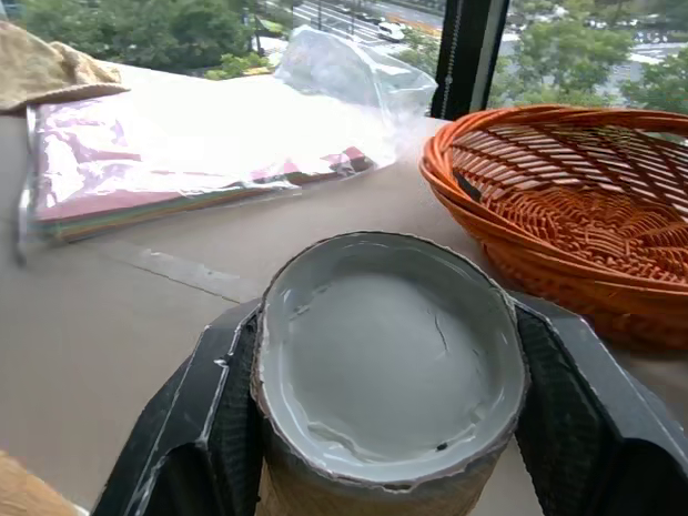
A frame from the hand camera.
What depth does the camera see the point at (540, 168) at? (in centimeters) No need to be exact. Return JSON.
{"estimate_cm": 36}
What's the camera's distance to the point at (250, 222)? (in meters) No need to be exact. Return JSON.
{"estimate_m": 0.36}
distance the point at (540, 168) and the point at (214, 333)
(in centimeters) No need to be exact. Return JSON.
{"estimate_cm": 35}
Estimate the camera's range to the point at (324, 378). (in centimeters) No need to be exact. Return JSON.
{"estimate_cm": 8}
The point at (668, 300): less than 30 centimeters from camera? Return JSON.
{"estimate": true}
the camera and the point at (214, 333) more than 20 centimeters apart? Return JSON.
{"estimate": false}
